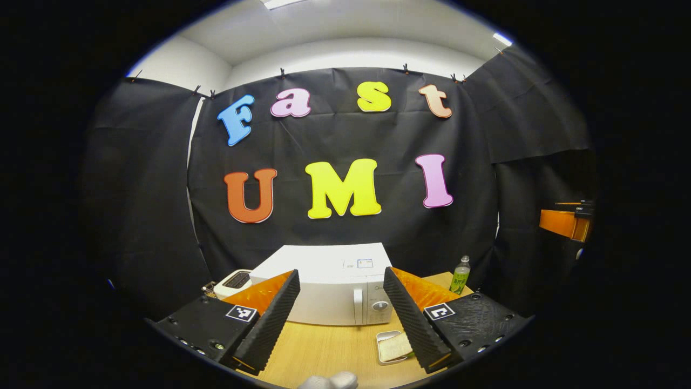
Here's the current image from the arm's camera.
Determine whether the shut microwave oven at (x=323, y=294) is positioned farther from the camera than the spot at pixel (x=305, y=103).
No
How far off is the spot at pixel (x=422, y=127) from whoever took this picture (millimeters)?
The camera is 771mm from the spot at pixel (x=422, y=127).
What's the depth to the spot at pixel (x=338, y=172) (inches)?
It's 30.5in away.
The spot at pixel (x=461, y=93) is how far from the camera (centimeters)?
Approximately 73.8cm.
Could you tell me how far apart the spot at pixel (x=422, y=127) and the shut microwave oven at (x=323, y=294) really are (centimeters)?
Around 92.4cm, point to point.
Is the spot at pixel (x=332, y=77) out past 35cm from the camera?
Yes
